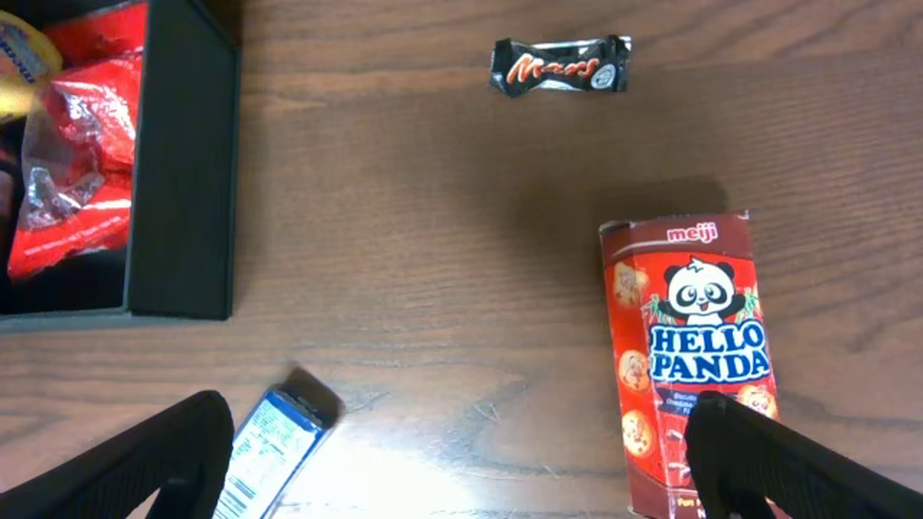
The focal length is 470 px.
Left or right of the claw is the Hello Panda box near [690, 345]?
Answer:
Right.
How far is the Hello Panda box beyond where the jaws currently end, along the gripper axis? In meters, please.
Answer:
0.113 metres.
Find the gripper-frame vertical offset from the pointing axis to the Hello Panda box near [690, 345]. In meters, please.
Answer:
Down 0.059 metres.
